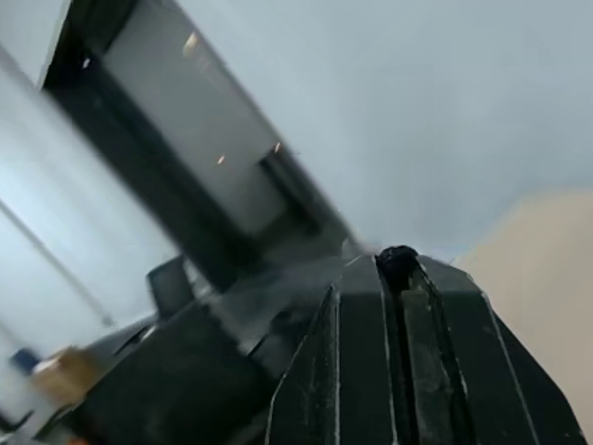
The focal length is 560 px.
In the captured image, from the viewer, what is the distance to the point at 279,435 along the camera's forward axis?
0.061 m

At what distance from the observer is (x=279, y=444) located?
0.197 feet

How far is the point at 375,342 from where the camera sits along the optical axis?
0.067 m

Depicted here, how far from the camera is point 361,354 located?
0.066 m

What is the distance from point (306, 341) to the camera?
73mm

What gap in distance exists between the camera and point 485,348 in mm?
66

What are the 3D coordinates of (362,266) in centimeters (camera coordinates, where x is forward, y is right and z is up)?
(8.6, 1.0, -0.7)

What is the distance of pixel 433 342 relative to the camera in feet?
0.228

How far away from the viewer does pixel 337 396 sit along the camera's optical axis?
6.2 cm

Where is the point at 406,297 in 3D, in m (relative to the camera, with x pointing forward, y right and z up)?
(0.078, 0.016, -0.011)

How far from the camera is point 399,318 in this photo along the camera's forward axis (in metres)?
0.075
